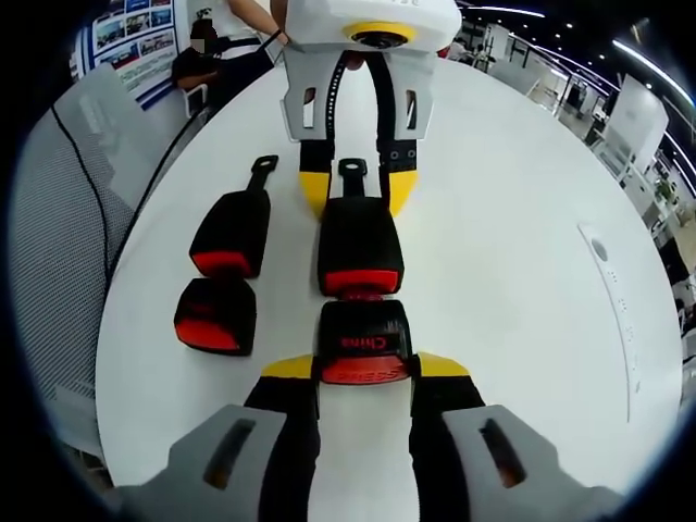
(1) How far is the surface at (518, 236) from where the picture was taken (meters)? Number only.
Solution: 0.195
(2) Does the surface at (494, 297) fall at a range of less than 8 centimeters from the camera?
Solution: no
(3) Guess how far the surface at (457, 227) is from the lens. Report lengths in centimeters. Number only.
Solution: 19.4
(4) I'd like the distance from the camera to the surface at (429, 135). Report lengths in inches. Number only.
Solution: 11.5
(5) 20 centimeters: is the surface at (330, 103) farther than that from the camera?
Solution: no
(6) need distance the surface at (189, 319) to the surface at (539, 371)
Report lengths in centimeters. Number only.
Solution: 24.7
